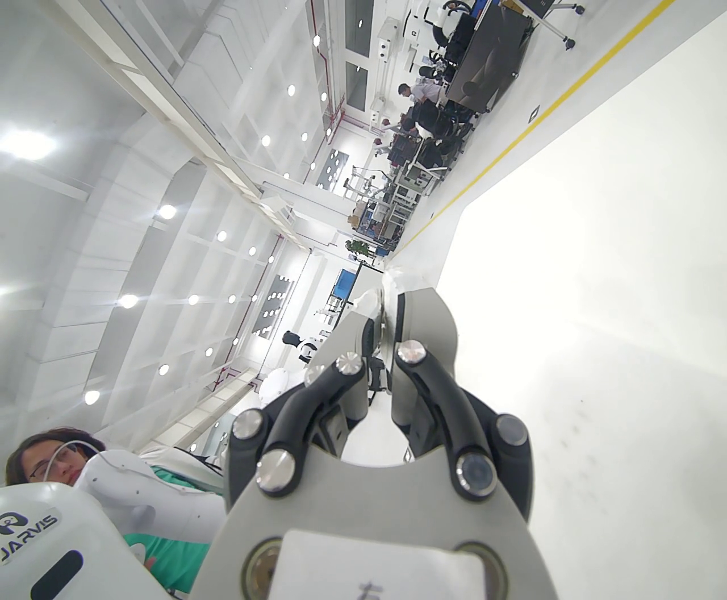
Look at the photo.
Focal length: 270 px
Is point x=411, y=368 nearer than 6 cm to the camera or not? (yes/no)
no
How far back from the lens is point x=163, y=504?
Roughly 44.4 cm.
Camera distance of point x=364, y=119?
692.4 cm.
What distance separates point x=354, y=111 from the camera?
Maybe 686.1 cm.
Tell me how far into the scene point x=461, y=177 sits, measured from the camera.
The camera is 394.0 cm from point x=461, y=177.
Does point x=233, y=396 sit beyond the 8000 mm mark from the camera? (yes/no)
no
